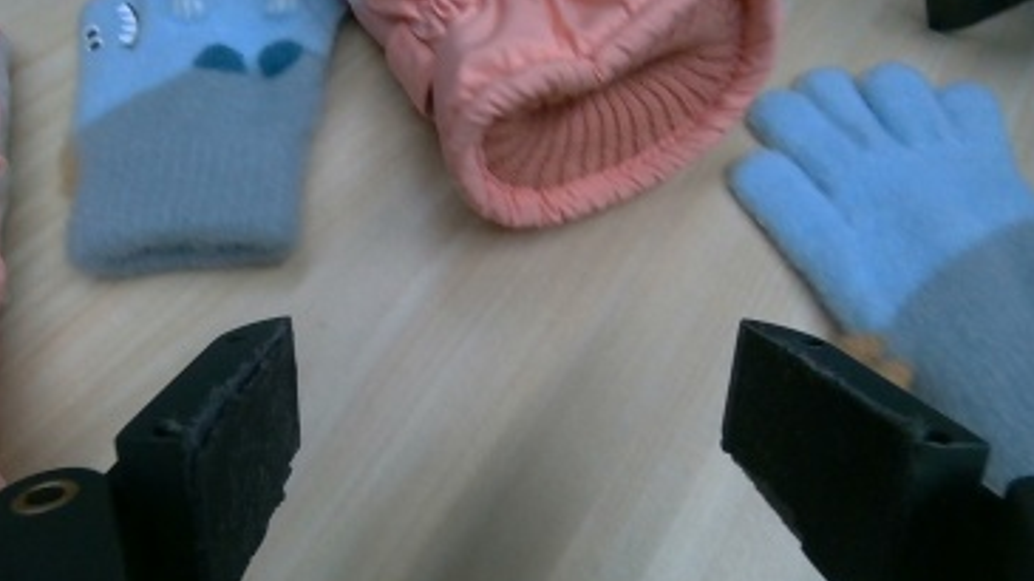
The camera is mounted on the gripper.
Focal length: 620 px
<question>Suppose the picture is spun 180°: on which side of the pink cuff located at (596,106) does the grey cuff located at (191,219) land, right or left?</question>
<answer>right</answer>
<question>Suppose the grey cuff located at (191,219) is centered in the frame; which way should the camera turn to center the pink cuff located at (596,106) instead, left or right?</question>
<answer>right</answer>
